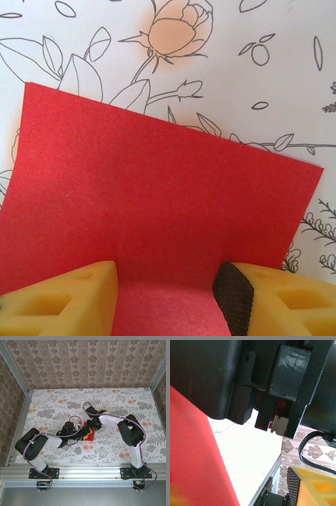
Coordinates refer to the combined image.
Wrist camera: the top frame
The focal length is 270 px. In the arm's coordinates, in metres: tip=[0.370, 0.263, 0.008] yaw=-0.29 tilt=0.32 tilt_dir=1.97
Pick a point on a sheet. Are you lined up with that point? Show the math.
Sheet: pixel (154, 203)
Where the gripper would land: (174, 271)
Gap right in the image ≈ -0.006 m
Gap up in the image ≈ 0.025 m
Image right, in the arm's axes = (cos(yaw), sin(yaw)) = (cos(-0.29), sin(-0.29)) = (0.958, -0.286)
Image up, in the arm's axes = (-sin(yaw), cos(yaw)) = (0.286, 0.958)
Move = gap right × image right + gap up × image up = -0.006 × (0.958, -0.286) + 0.025 × (0.286, 0.958) = (0.001, 0.026) m
New position = tip + move = (0.370, 0.263) + (0.001, 0.026) = (0.371, 0.289) m
Distance to move = √(0.001² + 0.026²) = 0.026 m
Lined up (within 0.02 m)? 0.026 ≥ 0.02, so no
